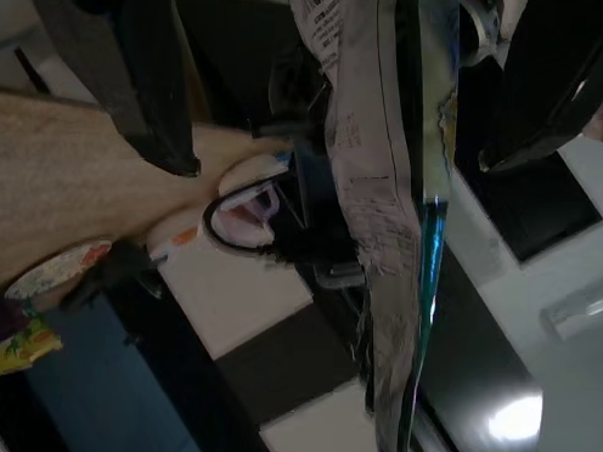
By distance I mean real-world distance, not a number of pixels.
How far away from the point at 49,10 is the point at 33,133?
0.355m

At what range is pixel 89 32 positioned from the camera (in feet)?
0.213

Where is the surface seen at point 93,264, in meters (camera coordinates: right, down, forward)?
(-0.352, 0.065, 0.808)

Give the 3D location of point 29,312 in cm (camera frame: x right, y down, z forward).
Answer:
(-43.3, 13.9, 75.8)

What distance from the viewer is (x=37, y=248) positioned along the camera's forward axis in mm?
616

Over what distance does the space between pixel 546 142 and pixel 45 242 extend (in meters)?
0.642

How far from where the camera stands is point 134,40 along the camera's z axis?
0.071 metres

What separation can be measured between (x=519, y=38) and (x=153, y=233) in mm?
818

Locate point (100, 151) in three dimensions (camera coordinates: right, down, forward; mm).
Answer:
(-197, -73, 467)

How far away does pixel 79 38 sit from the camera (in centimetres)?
6.6

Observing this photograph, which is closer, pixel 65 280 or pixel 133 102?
pixel 133 102

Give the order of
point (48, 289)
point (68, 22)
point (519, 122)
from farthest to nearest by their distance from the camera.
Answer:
point (48, 289) > point (519, 122) > point (68, 22)

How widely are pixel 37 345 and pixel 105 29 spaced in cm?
81.0

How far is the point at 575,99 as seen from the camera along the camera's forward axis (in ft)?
0.266

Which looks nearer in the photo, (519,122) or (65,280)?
(519,122)

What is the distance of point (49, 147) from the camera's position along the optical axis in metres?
0.402

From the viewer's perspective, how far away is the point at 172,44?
8.8cm

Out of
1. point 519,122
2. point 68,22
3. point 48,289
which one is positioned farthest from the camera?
point 48,289

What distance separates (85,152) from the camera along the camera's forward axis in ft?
1.478

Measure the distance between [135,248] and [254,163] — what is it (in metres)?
0.250

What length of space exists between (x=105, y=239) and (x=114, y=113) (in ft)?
2.370

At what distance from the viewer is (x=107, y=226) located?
0.708m

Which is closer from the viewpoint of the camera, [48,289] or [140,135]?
[140,135]
